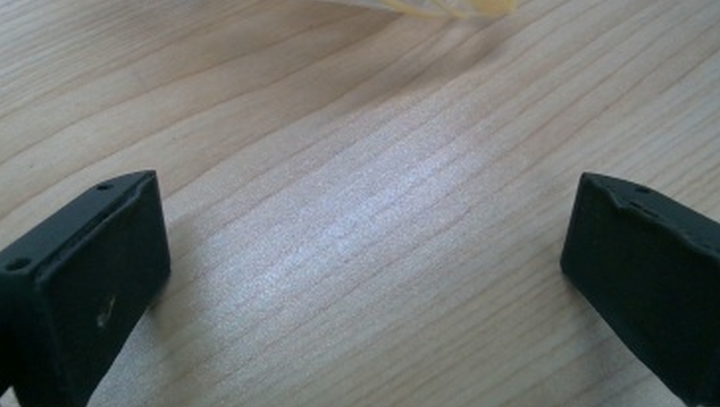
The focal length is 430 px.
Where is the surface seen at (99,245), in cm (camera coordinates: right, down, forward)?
(-4.1, 0.7, 6.5)

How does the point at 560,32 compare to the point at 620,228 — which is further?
the point at 560,32

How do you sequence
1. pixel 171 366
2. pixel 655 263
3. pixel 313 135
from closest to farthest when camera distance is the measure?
pixel 655 263
pixel 171 366
pixel 313 135

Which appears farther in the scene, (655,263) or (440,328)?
(440,328)

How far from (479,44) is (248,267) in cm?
8.9

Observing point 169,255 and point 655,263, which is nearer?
point 655,263

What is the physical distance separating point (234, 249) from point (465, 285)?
5.2cm

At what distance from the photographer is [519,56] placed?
0.12m

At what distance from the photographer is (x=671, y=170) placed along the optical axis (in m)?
0.11

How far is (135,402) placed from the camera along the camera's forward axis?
0.08m

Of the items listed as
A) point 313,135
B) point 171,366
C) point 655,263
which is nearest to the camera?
point 655,263

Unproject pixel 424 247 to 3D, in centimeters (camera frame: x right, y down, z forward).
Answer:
(1.4, 1.0, 9.9)

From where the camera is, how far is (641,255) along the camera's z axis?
67mm

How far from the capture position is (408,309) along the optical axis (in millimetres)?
94

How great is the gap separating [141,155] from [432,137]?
2.89 inches

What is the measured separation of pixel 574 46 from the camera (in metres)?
0.12

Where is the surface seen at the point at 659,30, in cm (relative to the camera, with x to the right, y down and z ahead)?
(8.8, -5.1, 12.9)

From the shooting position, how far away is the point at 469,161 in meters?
0.11

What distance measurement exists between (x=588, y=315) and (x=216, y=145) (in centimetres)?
9.5

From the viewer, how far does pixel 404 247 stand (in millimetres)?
99

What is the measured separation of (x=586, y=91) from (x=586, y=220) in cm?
5.6

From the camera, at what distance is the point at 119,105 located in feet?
0.36

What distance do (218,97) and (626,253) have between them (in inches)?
3.81
